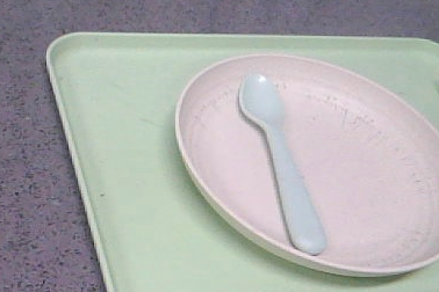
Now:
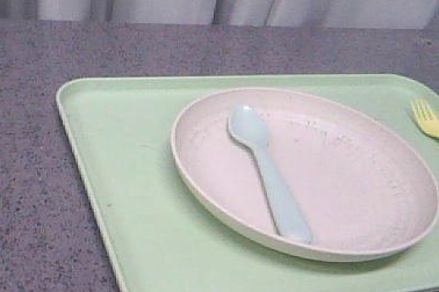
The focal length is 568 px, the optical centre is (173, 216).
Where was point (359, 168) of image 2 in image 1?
[380, 156]
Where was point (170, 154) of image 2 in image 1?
[173, 133]
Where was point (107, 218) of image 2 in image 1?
[99, 211]
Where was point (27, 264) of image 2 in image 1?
[6, 267]
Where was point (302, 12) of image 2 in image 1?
out of view
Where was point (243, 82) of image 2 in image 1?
[258, 43]
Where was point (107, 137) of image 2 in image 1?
[102, 107]
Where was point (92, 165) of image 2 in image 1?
[84, 142]
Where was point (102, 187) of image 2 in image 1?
[95, 171]
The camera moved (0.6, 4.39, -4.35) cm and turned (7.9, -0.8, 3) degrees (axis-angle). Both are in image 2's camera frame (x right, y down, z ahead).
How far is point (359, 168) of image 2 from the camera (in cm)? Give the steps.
Same point in image 1: (380, 156)
Lens distortion: small
Without the rotation = (380, 156) rotated by (-7.9, 0.8, -3) degrees = (386, 223)
Parallax in y = 223 − 168 = 55 px
Pixels from centre = 223 − 216 = 7 px
Depth = (focal length × move down − pixels from centre × move ahead) / parallax = (568 × 4.39 − 7 × (-4.35)) / 55 = (2493.52 − (-30.45)) / 55 = 2523.97 / 55 = 45.9 cm
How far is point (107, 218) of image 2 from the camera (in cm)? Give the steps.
Same point in image 1: (99, 211)
Lens distortion: small
Without the rotation = (99, 211) rotated by (-7.9, 0.8, -3) degrees = (108, 293)
Parallax in y = 293 − 218 = 75 px
Pixels from centre = 293 − 216 = 77 px
Depth = (focal length × move down − pixels from centre × move ahead) / parallax = (568 × 4.39 − 77 × (-4.35)) / 75 = (2493.52 − (-334.95)) / 75 = 2828.47 / 75 = 37.7 cm
